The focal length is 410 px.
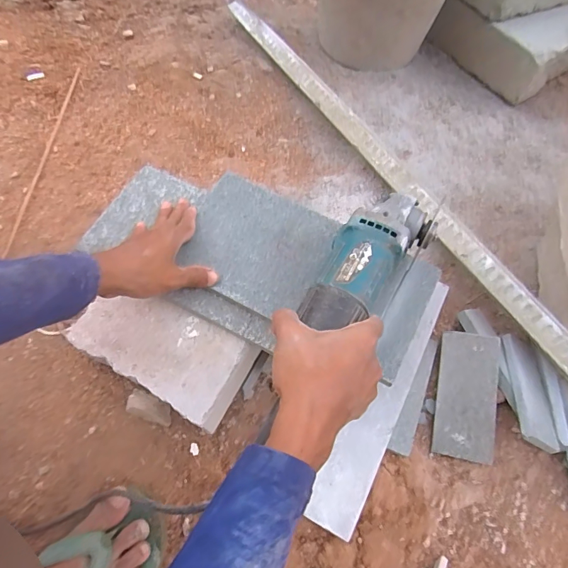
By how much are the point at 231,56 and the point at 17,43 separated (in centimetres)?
44.9

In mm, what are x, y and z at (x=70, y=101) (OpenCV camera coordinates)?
(-398, -342, 758)

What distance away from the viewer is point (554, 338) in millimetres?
476

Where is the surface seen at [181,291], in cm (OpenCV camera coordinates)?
(-12.0, 0.9, 47.3)

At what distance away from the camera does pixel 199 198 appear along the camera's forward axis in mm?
532

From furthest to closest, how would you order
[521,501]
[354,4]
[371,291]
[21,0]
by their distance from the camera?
[21,0]
[354,4]
[521,501]
[371,291]

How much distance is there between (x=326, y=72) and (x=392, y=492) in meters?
0.731

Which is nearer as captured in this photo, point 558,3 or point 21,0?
point 558,3

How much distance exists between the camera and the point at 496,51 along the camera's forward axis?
75.0 cm

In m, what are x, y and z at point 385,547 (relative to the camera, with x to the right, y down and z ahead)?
(0.111, 0.289, 0.445)

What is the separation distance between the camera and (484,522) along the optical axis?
465 mm

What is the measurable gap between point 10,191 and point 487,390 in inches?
29.35

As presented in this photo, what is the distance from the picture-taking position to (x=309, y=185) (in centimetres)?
65.8

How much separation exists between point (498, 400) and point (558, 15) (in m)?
0.715

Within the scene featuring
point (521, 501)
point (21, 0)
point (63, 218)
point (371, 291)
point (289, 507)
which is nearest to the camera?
point (289, 507)

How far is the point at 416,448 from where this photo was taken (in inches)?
19.42

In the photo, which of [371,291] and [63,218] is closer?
[371,291]

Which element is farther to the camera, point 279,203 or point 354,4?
point 354,4

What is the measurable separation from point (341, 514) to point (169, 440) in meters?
0.212

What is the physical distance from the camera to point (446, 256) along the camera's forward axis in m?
0.590

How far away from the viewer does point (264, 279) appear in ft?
1.529

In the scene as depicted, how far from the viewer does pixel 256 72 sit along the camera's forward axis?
0.785 meters

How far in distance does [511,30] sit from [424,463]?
2.470 ft
